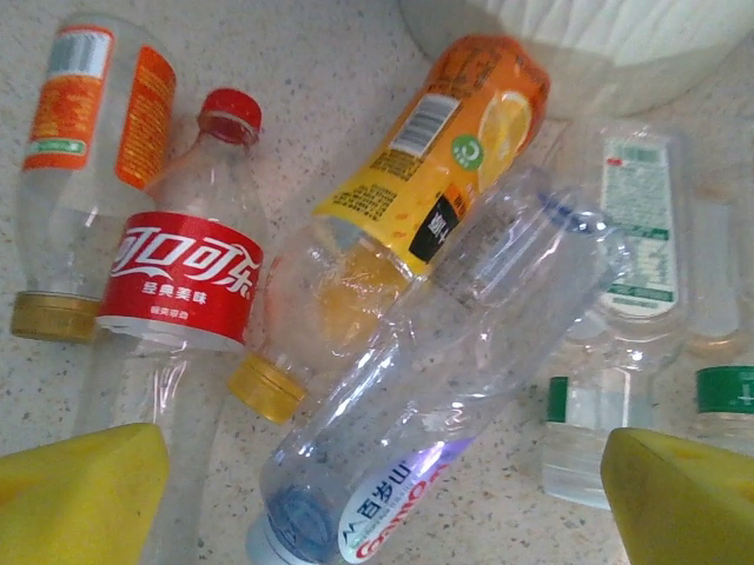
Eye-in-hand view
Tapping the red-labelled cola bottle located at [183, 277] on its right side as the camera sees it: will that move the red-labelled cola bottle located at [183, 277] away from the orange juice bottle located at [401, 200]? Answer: Yes.
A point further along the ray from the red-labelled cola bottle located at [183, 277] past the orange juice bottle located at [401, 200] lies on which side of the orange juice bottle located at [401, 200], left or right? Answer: Right.
